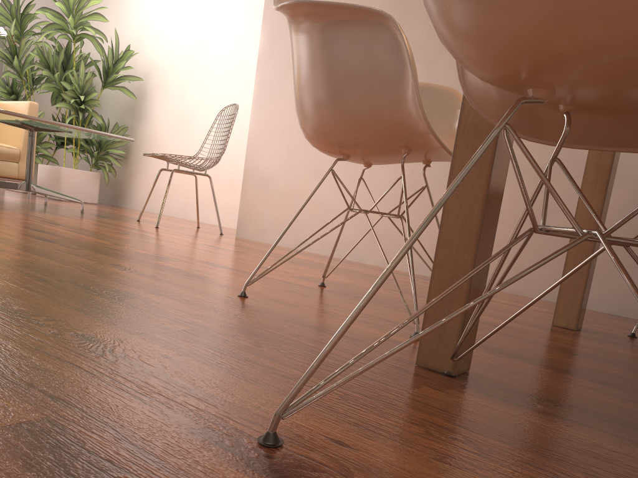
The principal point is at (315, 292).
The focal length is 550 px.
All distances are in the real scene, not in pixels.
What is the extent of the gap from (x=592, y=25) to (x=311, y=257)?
2.53 meters

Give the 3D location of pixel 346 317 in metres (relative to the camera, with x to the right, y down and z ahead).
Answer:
(0.08, 0.06, 1.39)

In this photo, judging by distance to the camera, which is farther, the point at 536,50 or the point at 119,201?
the point at 119,201

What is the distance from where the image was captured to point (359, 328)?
1.27 metres

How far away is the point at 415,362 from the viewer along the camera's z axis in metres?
1.03

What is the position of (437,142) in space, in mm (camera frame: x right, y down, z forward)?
(276, -338, 1243)

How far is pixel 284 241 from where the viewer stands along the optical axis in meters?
3.45

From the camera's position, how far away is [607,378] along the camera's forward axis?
1.14 m

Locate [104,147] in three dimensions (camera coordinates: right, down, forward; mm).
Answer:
(-2069, -1428, 5405)

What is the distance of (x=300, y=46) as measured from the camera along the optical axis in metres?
1.35

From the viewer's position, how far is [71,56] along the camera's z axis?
17.5ft

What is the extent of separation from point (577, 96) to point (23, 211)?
132 inches

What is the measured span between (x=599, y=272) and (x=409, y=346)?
1610 millimetres

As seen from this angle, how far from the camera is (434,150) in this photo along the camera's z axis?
4.42 ft

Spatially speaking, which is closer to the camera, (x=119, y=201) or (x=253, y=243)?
(x=253, y=243)

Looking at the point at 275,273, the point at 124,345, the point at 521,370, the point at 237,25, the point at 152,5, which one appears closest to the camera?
the point at 124,345

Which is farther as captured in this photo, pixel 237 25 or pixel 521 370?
pixel 237 25

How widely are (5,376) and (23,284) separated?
614mm

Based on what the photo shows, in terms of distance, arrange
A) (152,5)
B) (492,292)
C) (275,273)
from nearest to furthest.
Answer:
(492,292) < (275,273) < (152,5)

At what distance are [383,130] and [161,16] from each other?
4801 mm

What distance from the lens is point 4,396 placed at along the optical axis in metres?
0.61

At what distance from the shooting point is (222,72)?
4.75 metres

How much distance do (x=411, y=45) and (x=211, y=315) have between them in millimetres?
2291
